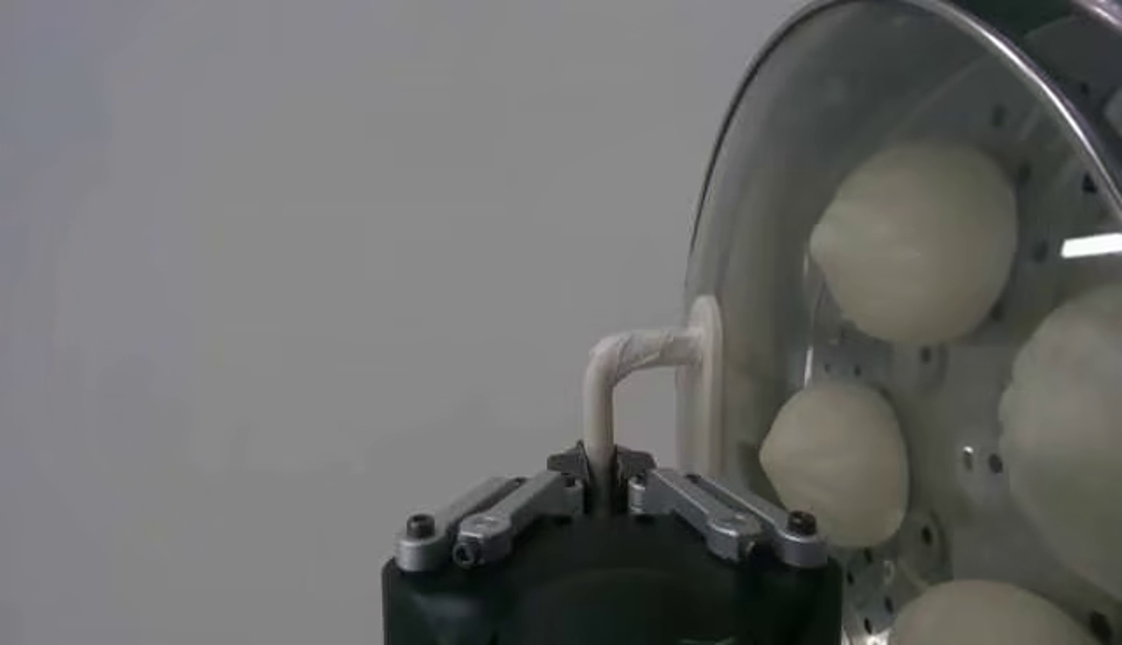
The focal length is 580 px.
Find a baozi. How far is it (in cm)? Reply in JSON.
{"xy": [916, 240], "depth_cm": 19.9}
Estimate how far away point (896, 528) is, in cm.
25.0
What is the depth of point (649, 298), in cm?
51.6
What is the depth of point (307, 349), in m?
0.499
